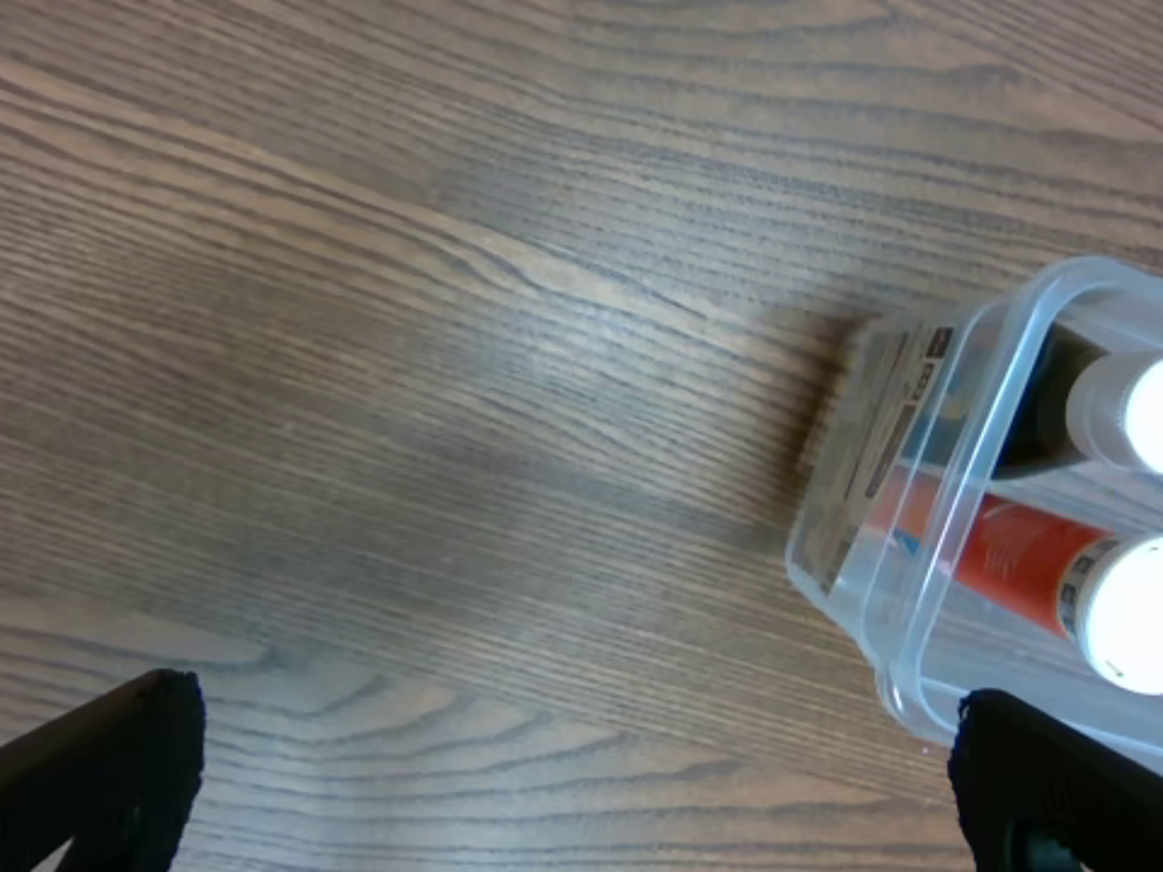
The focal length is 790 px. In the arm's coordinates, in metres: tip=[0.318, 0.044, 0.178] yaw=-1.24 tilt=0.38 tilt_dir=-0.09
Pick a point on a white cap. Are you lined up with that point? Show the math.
White cap: pixel (1149, 400)
Spot straight below the gripper: (486, 474)
Offset right in the picture ≈ 0.150 m
Offset up in the picture ≈ 0.033 m
Picture right, in the arm's axes = (cos(yaw), sin(yaw)) = (cos(-1.24), sin(-1.24)) = (0.325, -0.946)
Picture up, in the arm's axes = (-sin(yaw), cos(yaw)) = (0.946, 0.325)
Move = offset right × picture right + offset up × picture up = 0.150 × (0.325, -0.946) + 0.033 × (0.946, 0.325) = (0.080, -0.131) m
New position = tip + move = (0.318, 0.044) + (0.080, -0.131) = (0.398, -0.087) m
Length of the move = √(0.080² + (-0.131)²) = 0.153 m
Lined up (within 0.02 m)? 0.153 ≥ 0.02, so no
